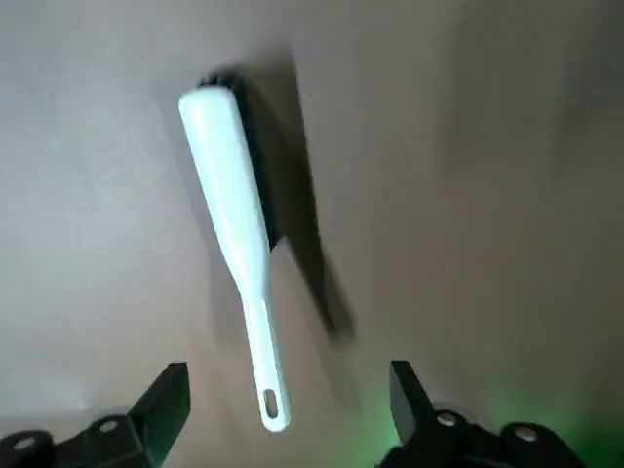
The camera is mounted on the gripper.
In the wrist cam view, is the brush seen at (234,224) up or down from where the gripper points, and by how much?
up 4.9 centimeters
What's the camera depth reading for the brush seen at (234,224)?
27.0 centimeters
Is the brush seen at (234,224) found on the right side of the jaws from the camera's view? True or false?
false
